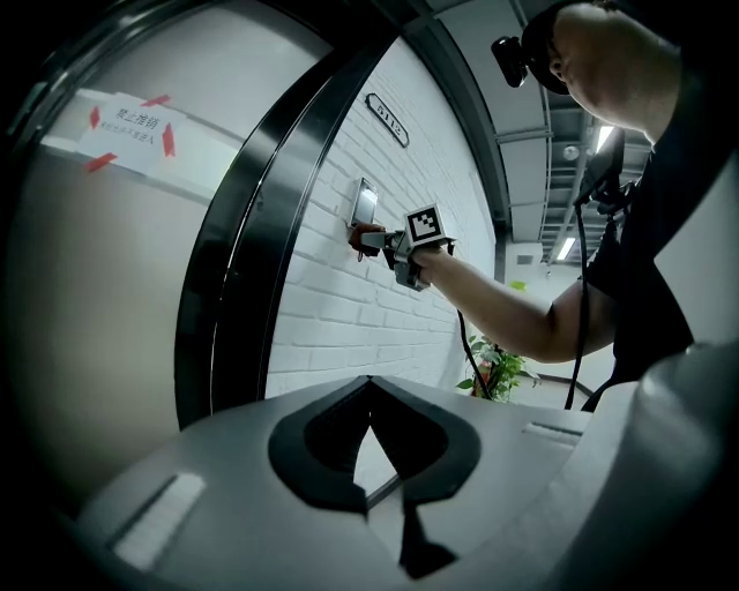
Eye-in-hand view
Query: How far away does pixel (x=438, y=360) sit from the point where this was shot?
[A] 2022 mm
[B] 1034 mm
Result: [B]
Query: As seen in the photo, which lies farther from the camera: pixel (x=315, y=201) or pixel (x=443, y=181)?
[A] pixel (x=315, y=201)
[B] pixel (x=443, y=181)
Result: [B]
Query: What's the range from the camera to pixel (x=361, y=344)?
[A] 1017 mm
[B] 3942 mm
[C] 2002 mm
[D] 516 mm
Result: [D]
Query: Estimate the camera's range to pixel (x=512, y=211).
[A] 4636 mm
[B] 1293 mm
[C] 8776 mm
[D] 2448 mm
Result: [D]
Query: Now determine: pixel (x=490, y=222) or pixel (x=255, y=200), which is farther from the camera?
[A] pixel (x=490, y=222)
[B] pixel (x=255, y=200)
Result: [A]
